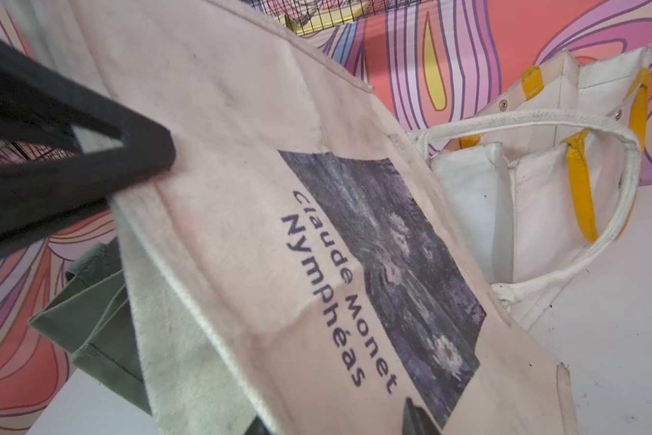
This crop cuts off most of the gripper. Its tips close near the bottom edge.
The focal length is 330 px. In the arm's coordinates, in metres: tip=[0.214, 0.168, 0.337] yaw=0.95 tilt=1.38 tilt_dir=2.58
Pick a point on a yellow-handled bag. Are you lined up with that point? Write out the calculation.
Yellow-handled bag: at (549, 192)
Where the gripper would land if lowered vertically: below the image
Offset right in the image ≈ 0.193 m
Offset up in the image ≈ 0.273 m
Image right, in the arm's axes = (cos(yaw), sin(yaw)) = (cos(0.95), sin(0.95)) = (0.582, 0.813)
Image up, in the arm's axes = (-sin(yaw), cos(yaw)) = (-0.813, 0.582)
Move = offset right × image right + offset up × image up = 0.193 × (0.582, 0.813) + 0.273 × (-0.813, 0.582) = (-0.110, 0.316) m
Goal = tip + move = (0.214, 0.168) + (-0.110, 0.316) = (0.104, 0.484) m
Distance to move = √((-0.110)² + 0.316²) = 0.335 m
Lined up (within 0.02 m)? 0.335 ≥ 0.02, so no
